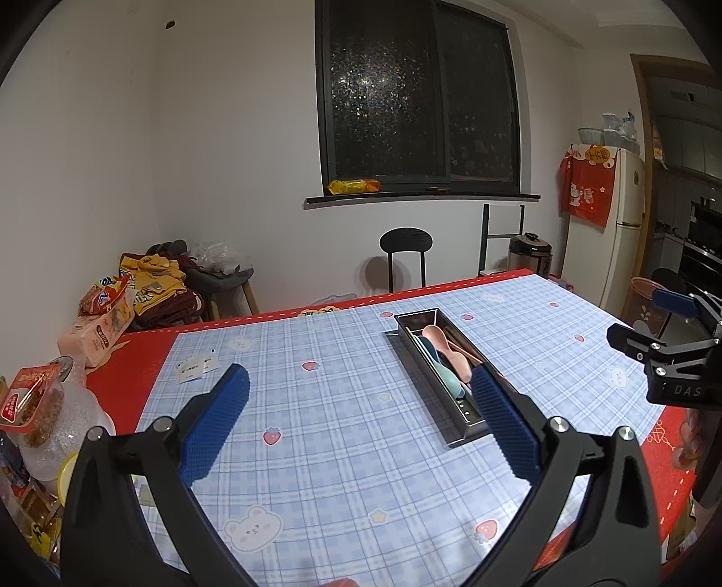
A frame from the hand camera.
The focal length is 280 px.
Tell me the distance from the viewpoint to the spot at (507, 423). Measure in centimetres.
7.5 centimetres
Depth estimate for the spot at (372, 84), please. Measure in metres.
1.199 metres
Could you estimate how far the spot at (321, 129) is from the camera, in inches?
46.4 inches
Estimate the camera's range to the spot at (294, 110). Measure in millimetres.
1078 millimetres
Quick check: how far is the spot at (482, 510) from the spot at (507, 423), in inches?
9.7 inches
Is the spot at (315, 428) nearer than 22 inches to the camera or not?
Yes
